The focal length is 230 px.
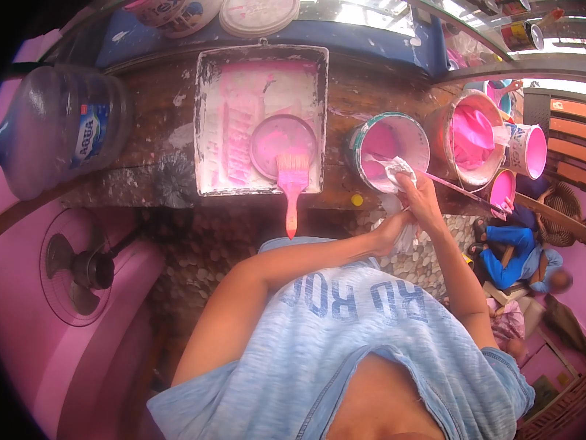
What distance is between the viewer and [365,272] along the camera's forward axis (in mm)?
298

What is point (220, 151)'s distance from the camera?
1.590 ft

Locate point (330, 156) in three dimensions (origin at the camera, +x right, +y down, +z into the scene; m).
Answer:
(0.090, -0.158, 0.538)

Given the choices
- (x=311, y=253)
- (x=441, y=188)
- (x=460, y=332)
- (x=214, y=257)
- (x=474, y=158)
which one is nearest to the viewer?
(x=460, y=332)

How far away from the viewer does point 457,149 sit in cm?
46.7

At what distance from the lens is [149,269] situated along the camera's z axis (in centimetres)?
117.6

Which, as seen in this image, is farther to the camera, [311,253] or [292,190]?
[292,190]

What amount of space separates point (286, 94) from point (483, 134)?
1.597 feet

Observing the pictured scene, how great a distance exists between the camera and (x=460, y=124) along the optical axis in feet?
1.352

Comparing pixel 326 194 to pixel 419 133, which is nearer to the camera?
pixel 419 133

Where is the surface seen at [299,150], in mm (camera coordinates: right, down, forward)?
(12, -153, 480)

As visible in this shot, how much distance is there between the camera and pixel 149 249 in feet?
4.056

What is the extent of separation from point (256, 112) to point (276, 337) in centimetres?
44.6

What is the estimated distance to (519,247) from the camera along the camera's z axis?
1.092 m

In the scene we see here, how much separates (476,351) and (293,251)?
0.981 feet

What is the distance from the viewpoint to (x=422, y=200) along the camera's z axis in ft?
1.061

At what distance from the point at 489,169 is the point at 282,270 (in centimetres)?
58.2

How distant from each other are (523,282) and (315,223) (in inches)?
75.26

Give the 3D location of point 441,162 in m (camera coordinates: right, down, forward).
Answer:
(0.436, -0.173, 0.545)

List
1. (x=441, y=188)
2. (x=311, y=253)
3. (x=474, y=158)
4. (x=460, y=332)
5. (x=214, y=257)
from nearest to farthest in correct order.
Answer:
1. (x=460, y=332)
2. (x=311, y=253)
3. (x=474, y=158)
4. (x=441, y=188)
5. (x=214, y=257)

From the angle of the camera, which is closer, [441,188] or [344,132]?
[344,132]

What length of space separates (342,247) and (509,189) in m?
0.595

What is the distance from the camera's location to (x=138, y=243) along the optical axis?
113.5 centimetres
